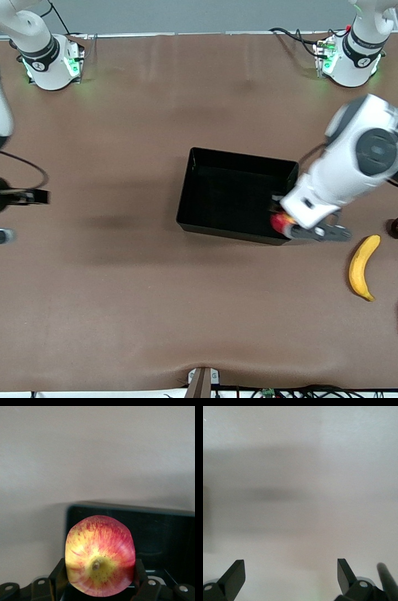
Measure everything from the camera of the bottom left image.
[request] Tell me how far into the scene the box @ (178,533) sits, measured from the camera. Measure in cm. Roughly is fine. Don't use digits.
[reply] Forty-two centimetres.
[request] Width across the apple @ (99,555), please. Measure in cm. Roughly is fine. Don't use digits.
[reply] Six centimetres.
